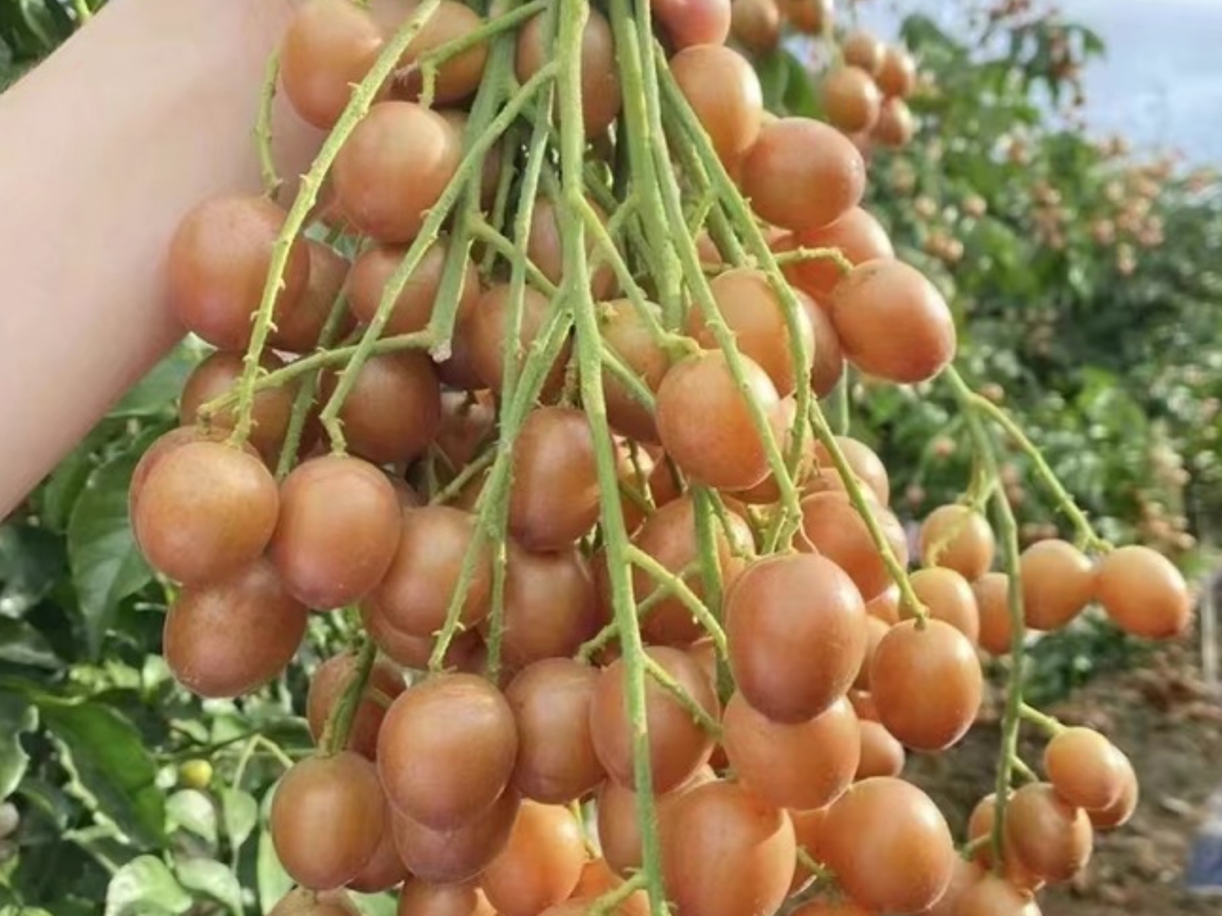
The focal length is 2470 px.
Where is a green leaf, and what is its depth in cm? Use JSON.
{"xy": [104, 548], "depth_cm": 64.8}
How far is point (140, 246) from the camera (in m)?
0.487
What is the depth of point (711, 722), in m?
0.386
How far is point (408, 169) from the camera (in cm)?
40.1
